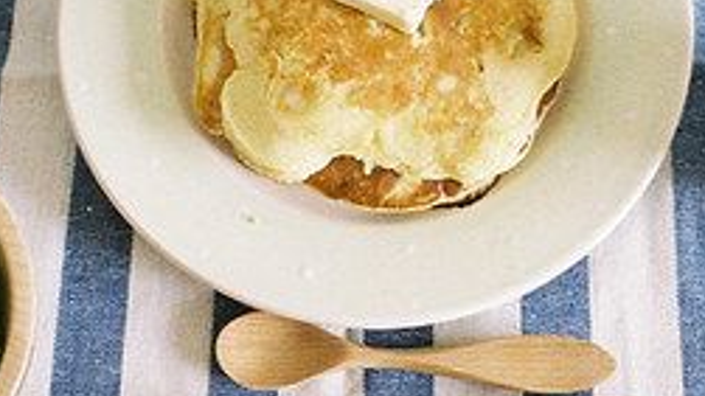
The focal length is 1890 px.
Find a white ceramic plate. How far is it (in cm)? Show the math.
Position in the image: (301, 220)
Edge pixels: (60, 18), (689, 51)
Span in pixels = sqrt((689 - 60)**2 + (51 - 18)**2) = 630 px
Real span ~ 23.3 cm
Distance = focal length * real span / span in pixels = 1890 * 23.3 / 630 = 69.9 cm
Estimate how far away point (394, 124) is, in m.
0.655
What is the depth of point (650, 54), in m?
0.693
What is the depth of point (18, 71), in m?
0.727
